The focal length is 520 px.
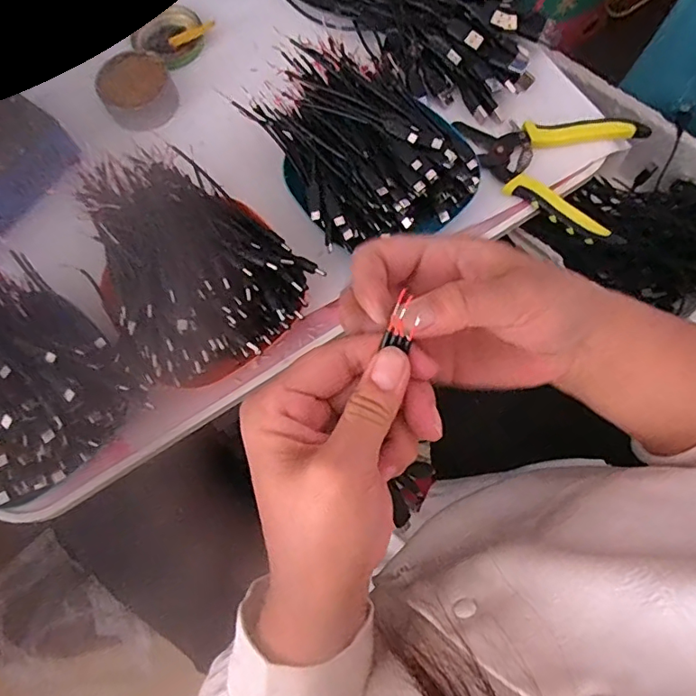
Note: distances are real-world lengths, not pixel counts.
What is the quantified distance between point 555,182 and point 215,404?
33.4 cm

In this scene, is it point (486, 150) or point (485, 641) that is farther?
point (486, 150)

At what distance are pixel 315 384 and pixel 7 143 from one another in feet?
1.240

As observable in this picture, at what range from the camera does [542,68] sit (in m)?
0.469

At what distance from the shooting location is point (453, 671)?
22.1 cm

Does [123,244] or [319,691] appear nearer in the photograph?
[319,691]

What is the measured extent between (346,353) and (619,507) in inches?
5.98

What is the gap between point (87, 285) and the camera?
0.401 meters

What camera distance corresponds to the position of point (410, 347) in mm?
224

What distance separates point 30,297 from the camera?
15.00 inches

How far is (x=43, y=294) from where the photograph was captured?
0.386m

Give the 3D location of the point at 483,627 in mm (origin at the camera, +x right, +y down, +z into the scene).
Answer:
(60, 124, 231)

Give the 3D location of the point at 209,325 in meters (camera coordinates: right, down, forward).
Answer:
(-0.092, -0.015, 0.346)

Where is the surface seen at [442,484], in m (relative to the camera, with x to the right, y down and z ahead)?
(0.084, 0.122, 0.465)

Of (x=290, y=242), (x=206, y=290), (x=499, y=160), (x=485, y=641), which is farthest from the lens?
(x=499, y=160)

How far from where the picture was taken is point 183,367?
0.357m

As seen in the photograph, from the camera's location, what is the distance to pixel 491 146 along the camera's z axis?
0.449 m

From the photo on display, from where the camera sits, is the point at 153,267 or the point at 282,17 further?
the point at 282,17

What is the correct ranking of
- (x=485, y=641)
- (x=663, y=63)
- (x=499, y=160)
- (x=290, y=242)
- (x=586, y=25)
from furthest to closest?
(x=586, y=25), (x=663, y=63), (x=499, y=160), (x=290, y=242), (x=485, y=641)

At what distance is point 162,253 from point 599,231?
33.1 centimetres

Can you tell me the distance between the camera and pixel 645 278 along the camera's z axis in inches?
26.52

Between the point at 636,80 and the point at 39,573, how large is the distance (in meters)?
1.003

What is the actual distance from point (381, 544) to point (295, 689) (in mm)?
68
